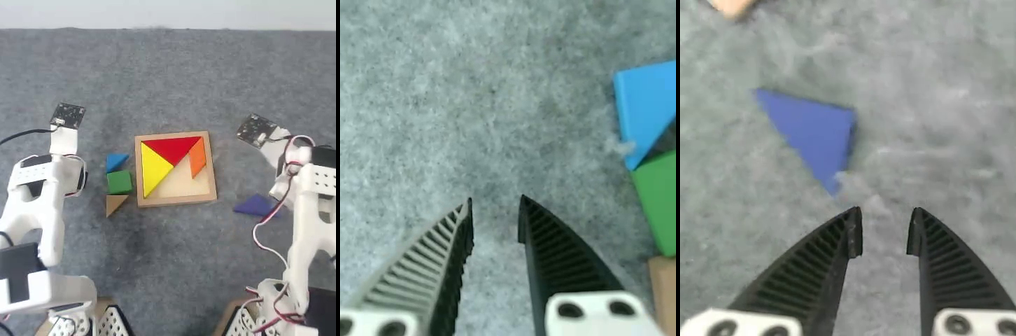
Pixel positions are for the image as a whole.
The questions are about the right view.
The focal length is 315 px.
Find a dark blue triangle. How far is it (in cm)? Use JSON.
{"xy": [814, 134], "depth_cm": 16.2}
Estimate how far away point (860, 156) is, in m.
0.171
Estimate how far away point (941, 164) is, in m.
0.179
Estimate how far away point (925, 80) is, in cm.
16.3
